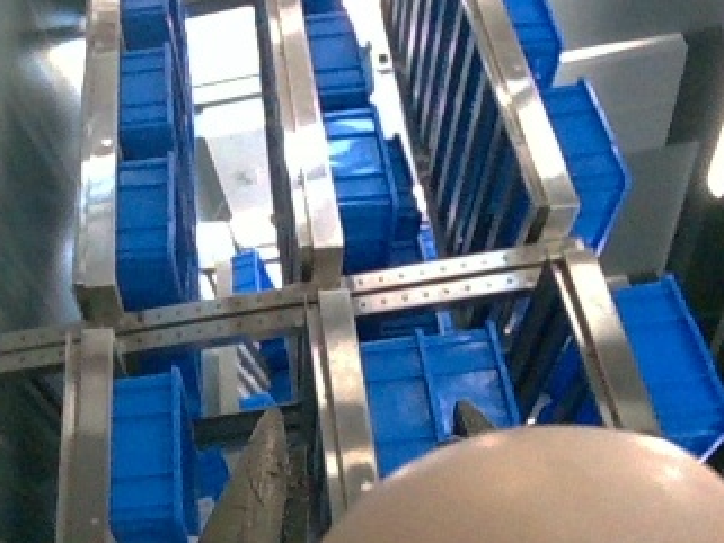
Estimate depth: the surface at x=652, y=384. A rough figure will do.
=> It's roughly 190 centimeters from the lens.
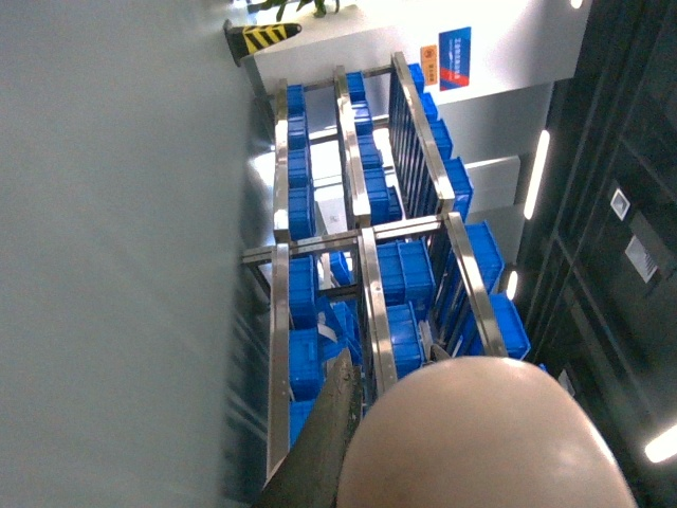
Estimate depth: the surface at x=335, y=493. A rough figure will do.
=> It's roughly 8 centimeters from the lens.
